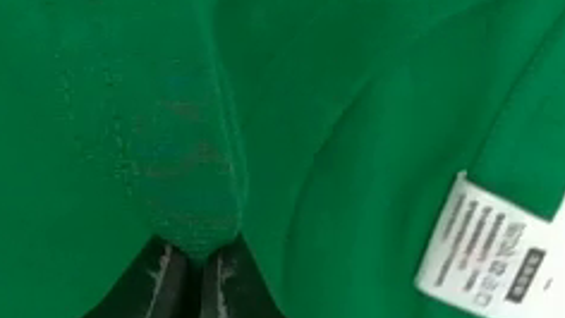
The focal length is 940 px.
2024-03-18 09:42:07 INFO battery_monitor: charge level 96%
What's the depth to the white label at [482, 245]?
21.9 cm
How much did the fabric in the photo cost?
The photo can't tell that.
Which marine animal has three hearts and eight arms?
The octopus has three hearts and eight arms.
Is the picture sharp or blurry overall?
It is rather blurry, with soft detail across most of the frame.
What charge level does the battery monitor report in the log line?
The battery monitor reports a charge level of 96%.
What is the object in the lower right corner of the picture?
It is a white tag with rows of dark printing on it.
In this image, is the white label at [482, 245] narrower than 5.7 cm? (Y/N)
Y
